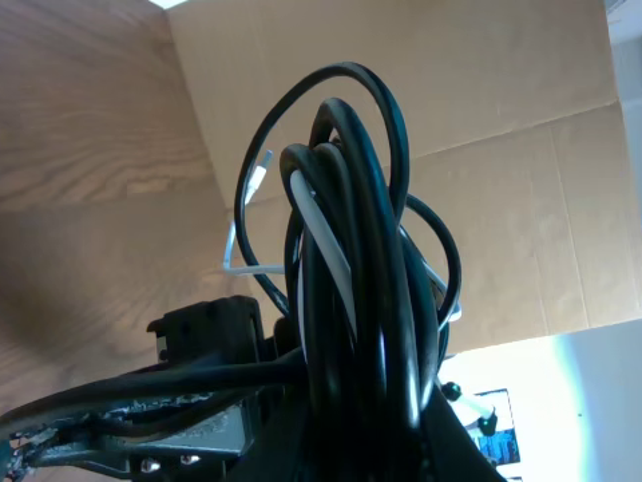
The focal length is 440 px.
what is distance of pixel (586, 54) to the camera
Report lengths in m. The camera is 0.680 m from pixel (586, 54).
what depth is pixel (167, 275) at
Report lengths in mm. About 717 mm.
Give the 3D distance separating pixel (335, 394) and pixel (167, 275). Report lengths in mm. Approximately 687 mm.
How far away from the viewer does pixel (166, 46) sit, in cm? Roughly 86.9 cm.
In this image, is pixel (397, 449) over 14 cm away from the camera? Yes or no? no
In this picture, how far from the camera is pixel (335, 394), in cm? 7.5 cm.
